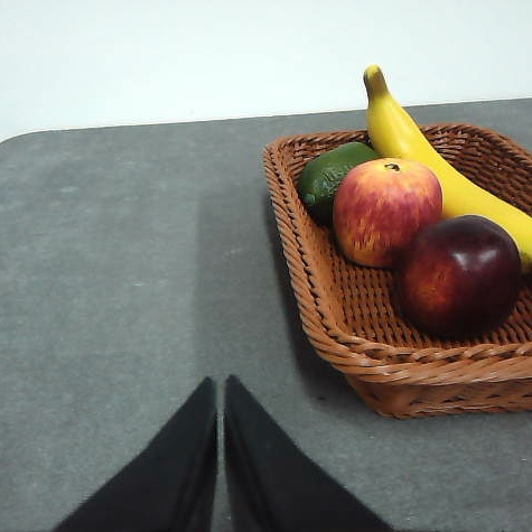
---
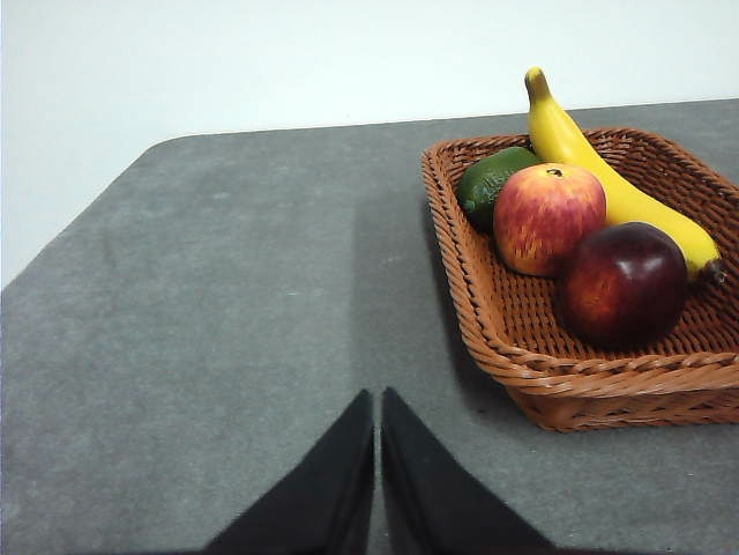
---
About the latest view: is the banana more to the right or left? Right
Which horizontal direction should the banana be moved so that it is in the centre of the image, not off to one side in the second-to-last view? Left
